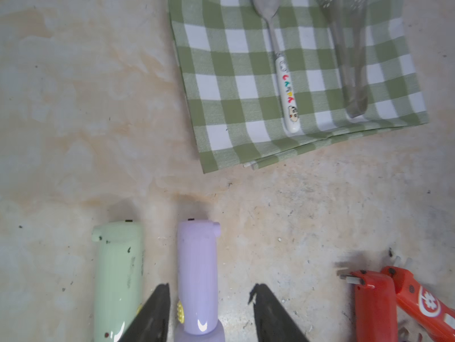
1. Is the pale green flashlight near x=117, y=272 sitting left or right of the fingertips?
Left.
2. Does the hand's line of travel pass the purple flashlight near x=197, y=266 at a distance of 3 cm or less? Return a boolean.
False
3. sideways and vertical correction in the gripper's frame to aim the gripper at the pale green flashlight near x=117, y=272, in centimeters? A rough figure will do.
Left 7 cm, down 4 cm.
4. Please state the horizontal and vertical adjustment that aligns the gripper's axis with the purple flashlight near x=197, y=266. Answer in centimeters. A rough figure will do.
Left 1 cm, down 5 cm.
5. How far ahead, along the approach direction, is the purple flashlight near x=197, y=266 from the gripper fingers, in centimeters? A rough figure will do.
5 cm.
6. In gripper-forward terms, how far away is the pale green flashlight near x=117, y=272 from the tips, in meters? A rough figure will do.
0.04 m.
